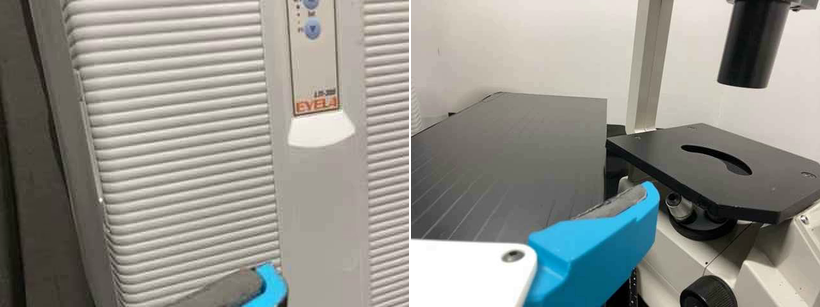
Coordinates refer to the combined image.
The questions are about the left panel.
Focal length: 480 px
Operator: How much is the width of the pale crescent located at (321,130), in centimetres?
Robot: 2.2
